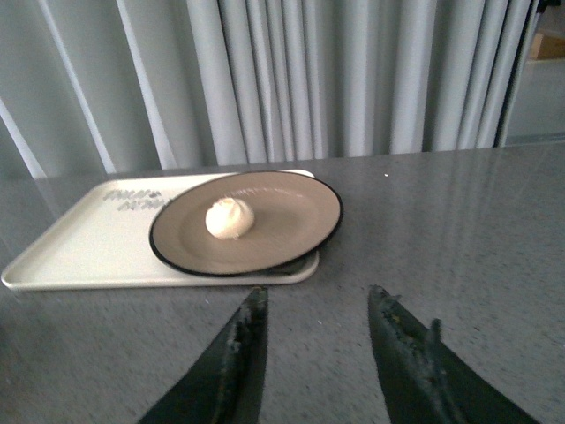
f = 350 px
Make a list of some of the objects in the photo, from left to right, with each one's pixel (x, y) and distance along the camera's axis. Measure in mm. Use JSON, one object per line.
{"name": "gray curtain", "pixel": [86, 86], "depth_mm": 606}
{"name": "white tray", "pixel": [101, 241], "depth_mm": 480}
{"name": "brown plate", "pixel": [295, 214], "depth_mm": 450}

